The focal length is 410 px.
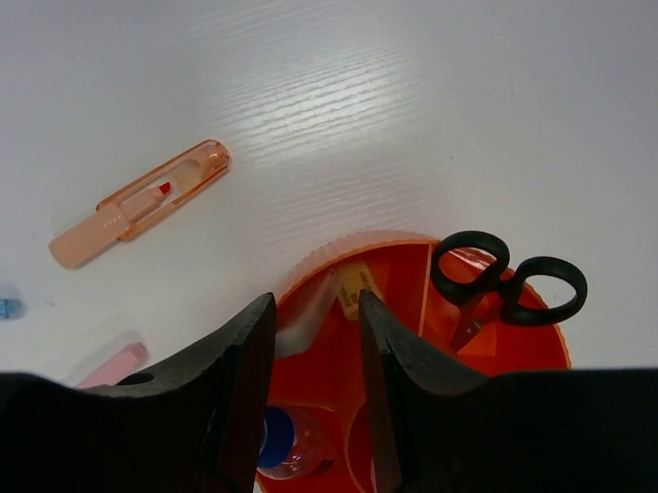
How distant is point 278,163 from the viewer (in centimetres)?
24.8

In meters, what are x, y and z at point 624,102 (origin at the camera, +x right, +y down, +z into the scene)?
(0.190, -0.095, 0.260)

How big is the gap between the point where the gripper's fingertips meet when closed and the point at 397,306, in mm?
51

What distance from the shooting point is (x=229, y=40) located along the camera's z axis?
0.778ft

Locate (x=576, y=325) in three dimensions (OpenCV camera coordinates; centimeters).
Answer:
(16.9, 5.2, 27.7)

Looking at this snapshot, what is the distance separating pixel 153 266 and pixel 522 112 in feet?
0.823

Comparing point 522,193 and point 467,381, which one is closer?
point 467,381

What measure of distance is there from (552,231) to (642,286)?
0.078 meters

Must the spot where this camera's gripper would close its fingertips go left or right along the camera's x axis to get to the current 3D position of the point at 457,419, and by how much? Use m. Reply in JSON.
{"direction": "right", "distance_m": 0.019}

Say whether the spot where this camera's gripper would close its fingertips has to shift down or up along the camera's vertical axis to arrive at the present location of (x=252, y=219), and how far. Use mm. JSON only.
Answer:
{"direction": "up", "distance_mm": 38}

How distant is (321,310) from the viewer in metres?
0.172

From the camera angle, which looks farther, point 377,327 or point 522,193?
point 522,193

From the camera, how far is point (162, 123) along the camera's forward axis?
0.788ft

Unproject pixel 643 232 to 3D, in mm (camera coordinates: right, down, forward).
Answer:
(211, -11, 272)

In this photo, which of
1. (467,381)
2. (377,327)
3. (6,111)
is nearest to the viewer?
(467,381)

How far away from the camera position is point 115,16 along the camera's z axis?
0.231 m

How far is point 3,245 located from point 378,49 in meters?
0.255

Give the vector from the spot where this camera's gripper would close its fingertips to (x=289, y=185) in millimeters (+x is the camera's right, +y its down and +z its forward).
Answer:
(-20, -59, 101)

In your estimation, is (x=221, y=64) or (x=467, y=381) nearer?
(x=467, y=381)

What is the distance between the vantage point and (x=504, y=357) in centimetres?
21.1

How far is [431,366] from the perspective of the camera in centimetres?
8.1

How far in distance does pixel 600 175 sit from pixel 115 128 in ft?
1.008

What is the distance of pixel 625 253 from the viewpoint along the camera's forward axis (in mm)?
273

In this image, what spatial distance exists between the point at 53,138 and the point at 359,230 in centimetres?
19.0

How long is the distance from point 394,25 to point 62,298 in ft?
0.862

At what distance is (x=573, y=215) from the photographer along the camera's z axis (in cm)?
26.7

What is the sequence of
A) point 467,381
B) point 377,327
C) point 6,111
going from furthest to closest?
point 6,111 → point 377,327 → point 467,381
